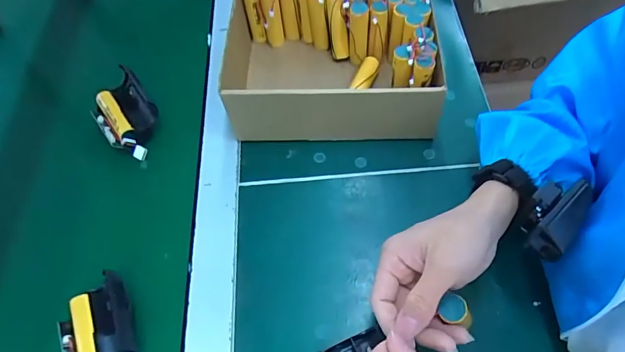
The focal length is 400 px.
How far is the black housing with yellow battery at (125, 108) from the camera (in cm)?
43.6
